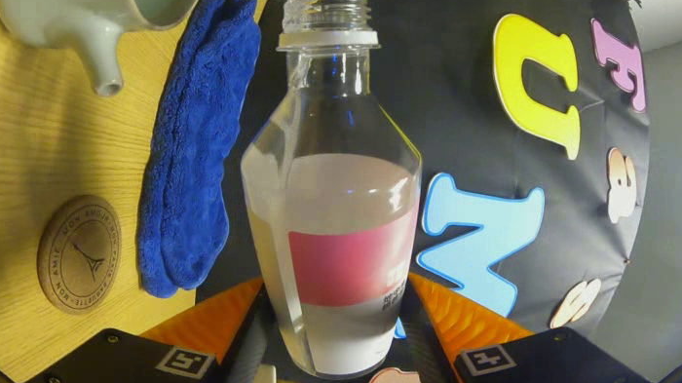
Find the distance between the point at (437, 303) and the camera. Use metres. The camera is 0.114 metres from the point at (437, 303).
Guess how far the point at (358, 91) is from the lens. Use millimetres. Somewhere near 86 millimetres.
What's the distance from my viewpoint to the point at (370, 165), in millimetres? Approximately 83 millimetres.
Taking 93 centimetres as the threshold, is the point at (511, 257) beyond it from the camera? No.
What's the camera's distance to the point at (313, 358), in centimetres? The point at (313, 358) sits about 12.5 centimetres away.
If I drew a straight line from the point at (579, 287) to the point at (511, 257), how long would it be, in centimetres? About 37.0 centimetres apart.
